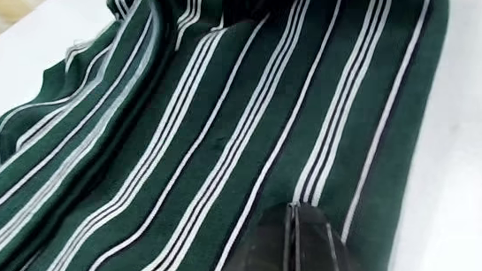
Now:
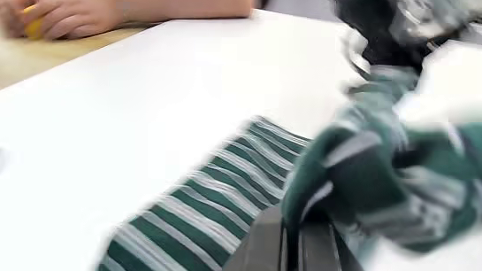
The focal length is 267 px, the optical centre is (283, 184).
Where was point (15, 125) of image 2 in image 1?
out of view
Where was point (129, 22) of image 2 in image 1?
out of view
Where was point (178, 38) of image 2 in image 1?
out of view
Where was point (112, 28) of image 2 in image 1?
out of view
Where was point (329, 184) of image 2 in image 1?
moved
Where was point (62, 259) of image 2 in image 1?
out of view
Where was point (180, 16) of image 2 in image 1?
out of view
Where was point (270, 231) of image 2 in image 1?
on the gripper
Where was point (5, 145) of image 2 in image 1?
out of view
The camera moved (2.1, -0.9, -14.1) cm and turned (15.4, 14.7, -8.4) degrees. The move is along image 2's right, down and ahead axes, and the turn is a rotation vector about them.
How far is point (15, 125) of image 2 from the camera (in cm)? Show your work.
In image 1: out of view, so can't triangulate
Depth ≈ 28.6 cm
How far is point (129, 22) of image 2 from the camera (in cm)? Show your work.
In image 1: out of view, so can't triangulate
Depth ≈ 52.8 cm
